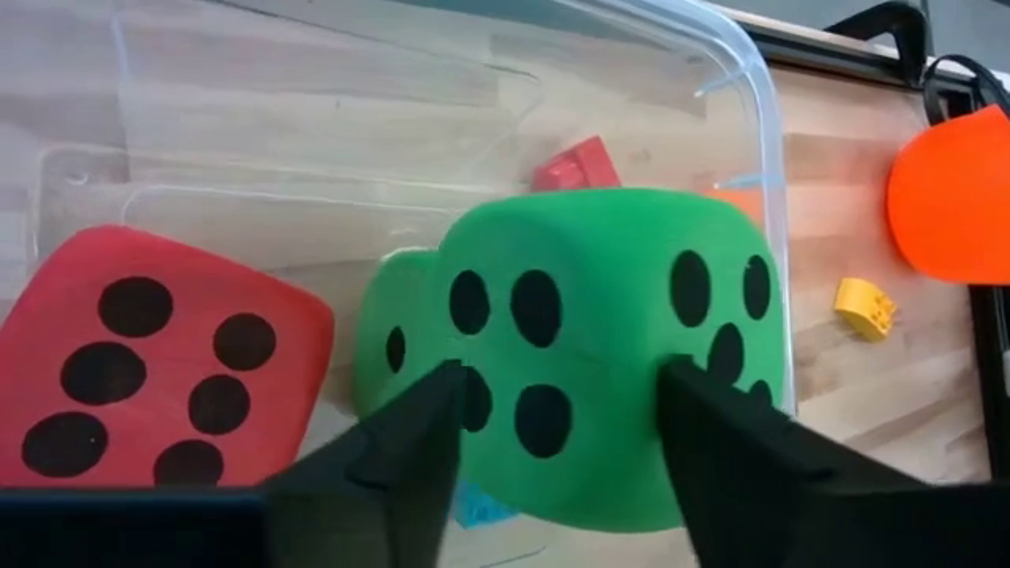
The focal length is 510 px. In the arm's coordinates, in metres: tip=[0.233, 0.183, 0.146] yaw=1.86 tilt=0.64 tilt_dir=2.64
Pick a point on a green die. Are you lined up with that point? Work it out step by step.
Green die: at (592, 371)
Where the gripper would land, going straight down: (556, 377)
Gap right in the image ≈ 0.001 m
Gap up in the image ≈ 0.002 m
Image right, in the arm's axes = (cos(yaw), sin(yaw)) = (cos(1.86), sin(1.86)) = (-0.285, 0.958)
Image up, in the arm's axes = (-sin(yaw), cos(yaw)) = (-0.958, -0.285)
Move = gap right × image right + gap up × image up = 0.001 × (-0.285, 0.958) + 0.002 × (-0.958, -0.285) = (-0.002, 0.000) m
Goal = tip + move = (0.233, 0.183) + (-0.002, 0.000) = (0.231, 0.183) m
Length of the move = √((-0.002)² + 0.000²) = 0.002 m
Lined up (within 0.02 m)? 0.002 < 0.02, so yes
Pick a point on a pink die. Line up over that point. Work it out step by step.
Pink die: at (150, 371)
Where the gripper would land, going straight down: (556, 377)
Gap right in the image ≈ -0.084 m
Gap up in the image ≈ -0.001 m
Image right, in the arm's axes = (cos(yaw), sin(yaw)) = (cos(1.86), sin(1.86)) = (-0.285, 0.958)
Image up, in the arm's axes = (-sin(yaw), cos(yaw)) = (-0.958, -0.285)
Move = gap right × image right + gap up × image up = -0.084 × (-0.285, 0.958) + (-0.001) × (-0.958, -0.285) = (0.025, -0.080) m
Goal = tip + move = (0.233, 0.183) + (0.025, -0.080) = (0.258, 0.103) m
Length of the move = √(0.025² + (-0.080)²) = 0.084 m
Lined up before moving (within 0.02 m)? 0.084 ≥ 0.02, so no
